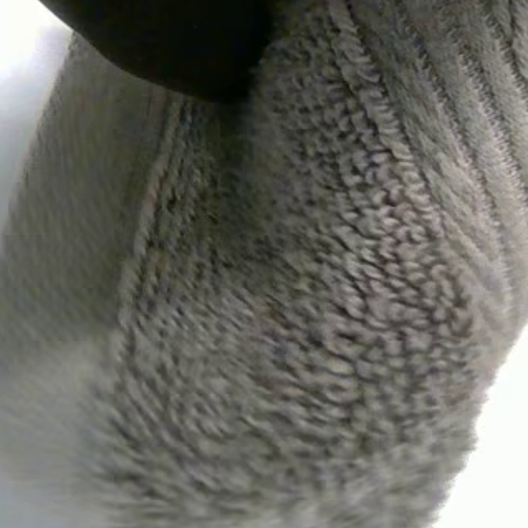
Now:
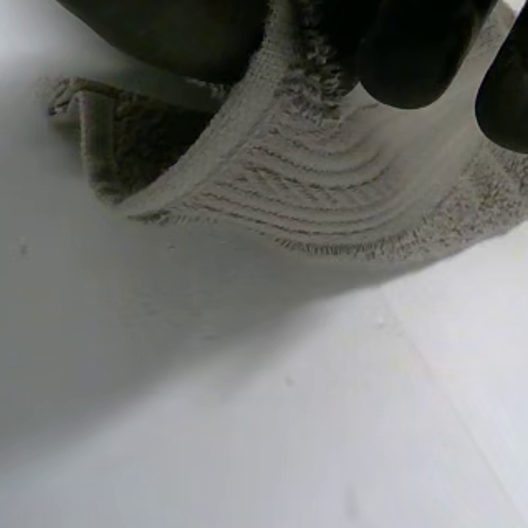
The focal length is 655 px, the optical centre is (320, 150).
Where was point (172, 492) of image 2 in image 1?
out of view
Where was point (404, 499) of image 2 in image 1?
out of view
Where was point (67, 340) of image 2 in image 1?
out of view
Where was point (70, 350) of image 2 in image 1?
out of view
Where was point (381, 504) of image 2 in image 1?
out of view
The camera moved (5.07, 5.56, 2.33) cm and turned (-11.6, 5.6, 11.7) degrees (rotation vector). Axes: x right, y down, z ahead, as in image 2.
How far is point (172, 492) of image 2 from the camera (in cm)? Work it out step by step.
Same point in image 1: out of view, so can't triangulate
Depth by eye ≈ 13.5 cm
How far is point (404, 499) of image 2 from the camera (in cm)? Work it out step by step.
Same point in image 1: out of view, so can't triangulate
Depth by eye ≈ 17.3 cm
